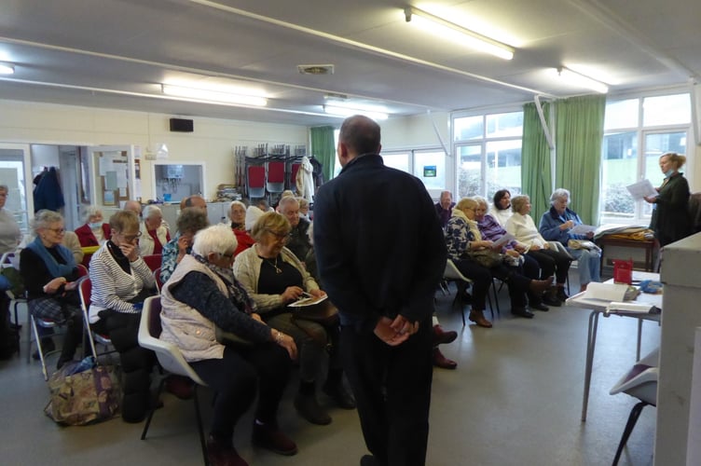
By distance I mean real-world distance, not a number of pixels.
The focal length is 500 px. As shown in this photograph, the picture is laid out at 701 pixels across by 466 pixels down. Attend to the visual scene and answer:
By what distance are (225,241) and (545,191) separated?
649cm

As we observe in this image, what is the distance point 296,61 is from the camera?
5.18 m

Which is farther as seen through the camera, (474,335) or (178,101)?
(178,101)

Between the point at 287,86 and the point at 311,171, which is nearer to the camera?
the point at 287,86

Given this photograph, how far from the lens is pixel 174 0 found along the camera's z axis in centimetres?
330

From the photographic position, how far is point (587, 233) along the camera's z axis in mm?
6297

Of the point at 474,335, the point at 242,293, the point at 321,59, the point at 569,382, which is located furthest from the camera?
the point at 321,59

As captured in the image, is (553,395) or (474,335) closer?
(553,395)

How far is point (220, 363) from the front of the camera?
232cm

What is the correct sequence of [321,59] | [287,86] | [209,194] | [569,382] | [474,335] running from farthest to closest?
[209,194], [287,86], [321,59], [474,335], [569,382]

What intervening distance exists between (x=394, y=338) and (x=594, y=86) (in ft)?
20.0

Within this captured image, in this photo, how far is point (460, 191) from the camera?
362 inches

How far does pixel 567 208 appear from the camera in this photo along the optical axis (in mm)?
6844

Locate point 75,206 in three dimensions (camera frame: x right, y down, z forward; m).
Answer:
(-4.75, -0.46, 8.63)

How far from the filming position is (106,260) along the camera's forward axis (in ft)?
9.84

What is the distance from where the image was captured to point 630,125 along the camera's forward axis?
719cm

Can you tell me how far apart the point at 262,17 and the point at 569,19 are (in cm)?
239

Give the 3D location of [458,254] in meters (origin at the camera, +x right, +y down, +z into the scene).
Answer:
(1.04, 0.21, 4.82)

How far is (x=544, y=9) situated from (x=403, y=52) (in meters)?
1.48

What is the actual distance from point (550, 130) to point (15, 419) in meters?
7.41

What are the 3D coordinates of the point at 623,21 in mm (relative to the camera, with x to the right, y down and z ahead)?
(2222, -1721, 4066)

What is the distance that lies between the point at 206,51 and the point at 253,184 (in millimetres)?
4767

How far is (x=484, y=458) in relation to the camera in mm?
2387
